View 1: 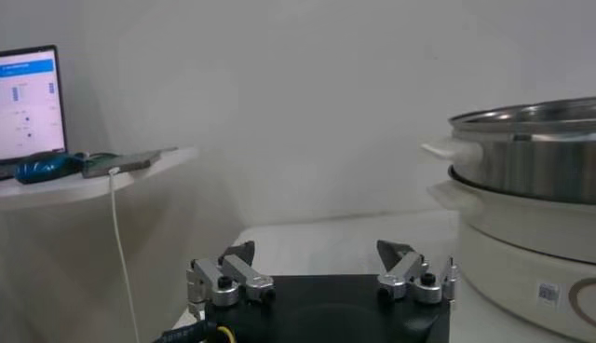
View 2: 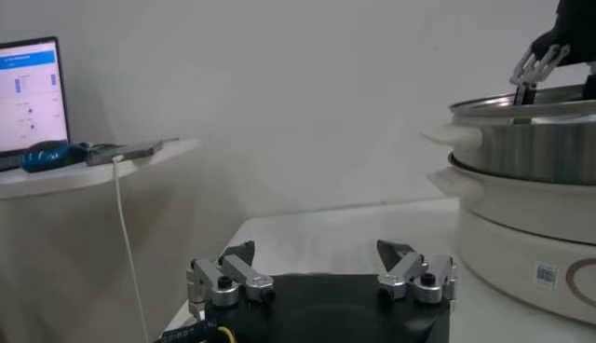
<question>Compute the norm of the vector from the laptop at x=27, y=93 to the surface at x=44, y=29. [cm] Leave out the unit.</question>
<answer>17.3</answer>
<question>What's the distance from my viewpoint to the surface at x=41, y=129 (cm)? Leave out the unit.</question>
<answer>66.9</answer>
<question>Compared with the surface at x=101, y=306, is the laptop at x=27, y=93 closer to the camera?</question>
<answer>Yes.</answer>
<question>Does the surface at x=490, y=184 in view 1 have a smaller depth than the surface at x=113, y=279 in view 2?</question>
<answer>Yes.</answer>
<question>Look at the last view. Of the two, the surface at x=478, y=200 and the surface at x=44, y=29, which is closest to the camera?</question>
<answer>surface at x=478, y=200</answer>
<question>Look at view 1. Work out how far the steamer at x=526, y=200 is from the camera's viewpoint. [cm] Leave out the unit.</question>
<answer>28.1</answer>
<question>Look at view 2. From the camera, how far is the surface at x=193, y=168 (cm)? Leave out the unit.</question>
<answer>75.5</answer>
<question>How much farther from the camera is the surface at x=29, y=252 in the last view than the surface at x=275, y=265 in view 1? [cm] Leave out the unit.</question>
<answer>33.8</answer>
